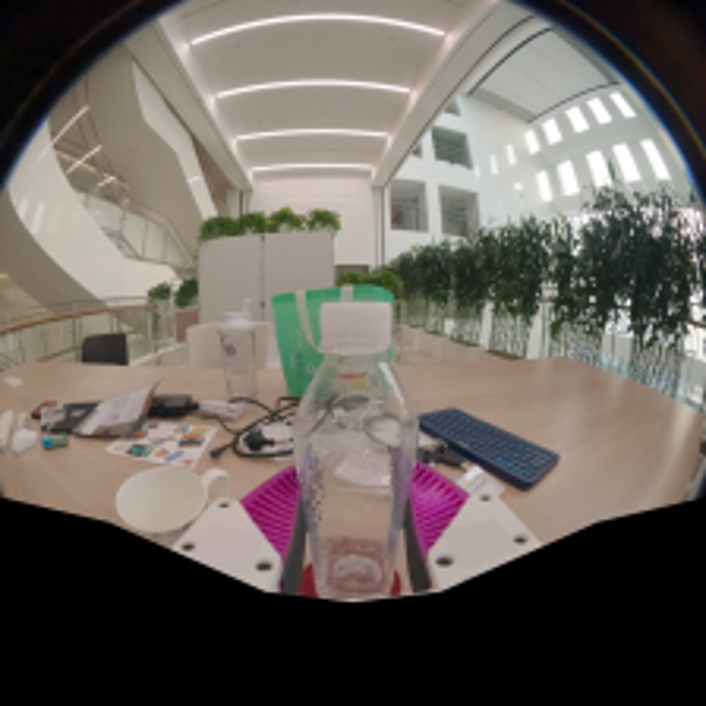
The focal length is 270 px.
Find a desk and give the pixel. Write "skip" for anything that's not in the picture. 584,417
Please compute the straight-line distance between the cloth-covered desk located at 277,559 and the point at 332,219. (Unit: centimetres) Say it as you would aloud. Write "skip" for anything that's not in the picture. skip
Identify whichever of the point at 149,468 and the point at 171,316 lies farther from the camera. The point at 171,316
